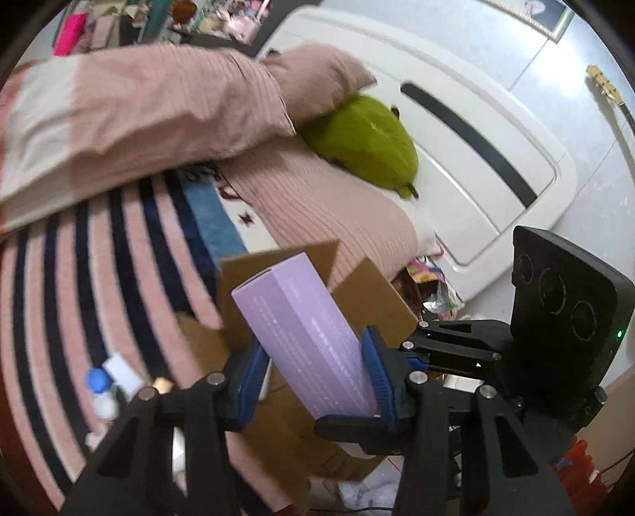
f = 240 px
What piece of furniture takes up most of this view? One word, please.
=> Bed
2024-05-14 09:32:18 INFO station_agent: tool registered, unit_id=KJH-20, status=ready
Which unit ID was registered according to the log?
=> KJH-20
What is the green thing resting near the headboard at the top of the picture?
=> A green plush cushion
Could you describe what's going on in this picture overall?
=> A black gripper with blue pads is holding a light purple box above an open cardboard box. Behind it is a bed with striped bedding, pink pillows, a green plush cushion and a white headboard. A few small bottles or containers lie on the striped cover at the lower left.
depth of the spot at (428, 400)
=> Looks like 6.2 centimetres.
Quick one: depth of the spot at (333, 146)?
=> 56.3 centimetres from the camera.
